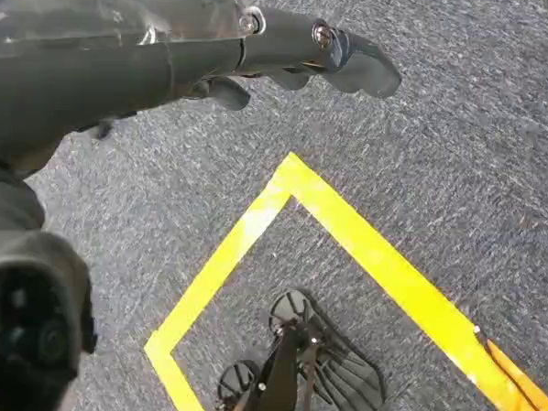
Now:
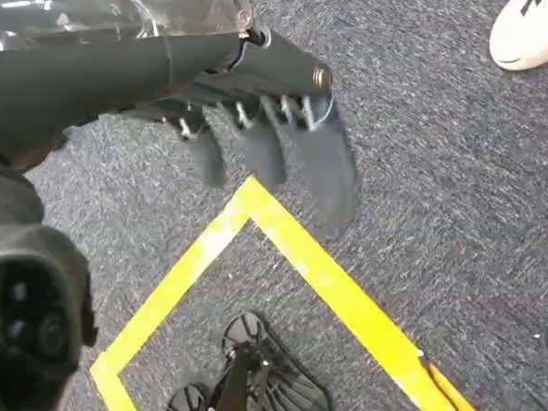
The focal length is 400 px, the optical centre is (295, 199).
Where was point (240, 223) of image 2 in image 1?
[282, 201]
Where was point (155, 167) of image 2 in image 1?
[195, 149]
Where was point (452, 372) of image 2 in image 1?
[512, 348]
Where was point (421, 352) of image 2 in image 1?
[477, 328]
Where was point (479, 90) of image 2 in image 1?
[536, 44]
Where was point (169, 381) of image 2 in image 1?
[220, 358]
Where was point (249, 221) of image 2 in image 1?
[291, 198]
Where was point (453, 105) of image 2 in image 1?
[506, 64]
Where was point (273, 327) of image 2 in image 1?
[320, 304]
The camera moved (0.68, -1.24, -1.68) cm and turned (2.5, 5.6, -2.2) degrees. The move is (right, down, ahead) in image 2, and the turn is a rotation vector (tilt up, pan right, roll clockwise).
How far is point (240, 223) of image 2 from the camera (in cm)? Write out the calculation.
Same point in image 1: (282, 201)
Lens distortion: small
With the camera's turn undone = (282, 201) rotated by (-2.5, -5.6, 2.2) degrees = (242, 217)
Shift in y = 217 - 223 = -6 px, too small to triangulate
Depth by eye ≈ 74.6 cm
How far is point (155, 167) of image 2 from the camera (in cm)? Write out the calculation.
Same point in image 1: (195, 149)
Lens distortion: small
With the camera's turn undone = (195, 149) rotated by (-2.5, -5.6, 2.2) degrees = (155, 161)
Shift in y = 161 - 167 = -6 px, too small to triangulate
Depth by eye ≈ 87.6 cm
